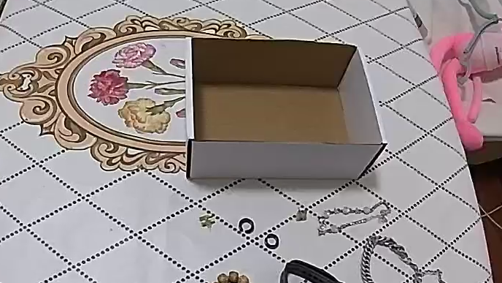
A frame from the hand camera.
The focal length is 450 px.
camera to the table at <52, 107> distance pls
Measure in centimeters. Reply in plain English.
Along the camera's viewing axis, the table at <52, 107> is 46.4 centimeters out.

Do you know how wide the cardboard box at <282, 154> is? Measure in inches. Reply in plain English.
Width-wise, the cardboard box at <282, 154> comes in at 7.4 inches.

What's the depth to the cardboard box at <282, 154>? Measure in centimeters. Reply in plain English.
In this image, the depth of the cardboard box at <282, 154> is roughly 39.0 centimeters.

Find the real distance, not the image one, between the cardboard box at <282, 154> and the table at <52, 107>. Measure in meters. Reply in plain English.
In the real scene, the cardboard box at <282, 154> and the table at <52, 107> are separated by 0.249 meters, point to point.

